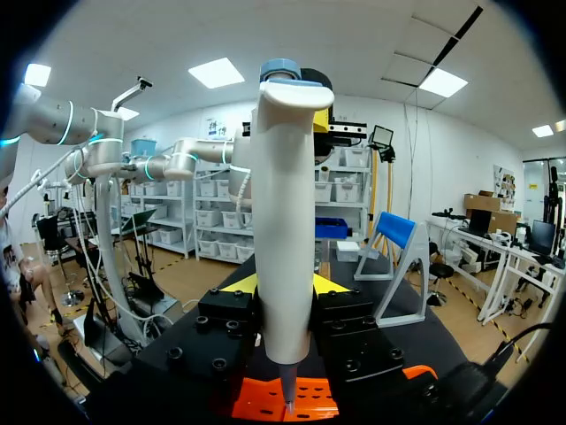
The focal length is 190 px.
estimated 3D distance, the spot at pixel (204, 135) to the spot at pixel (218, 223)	1.61 metres
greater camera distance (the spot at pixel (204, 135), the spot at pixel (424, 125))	The spot at pixel (204, 135)
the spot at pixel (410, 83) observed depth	1.70 metres
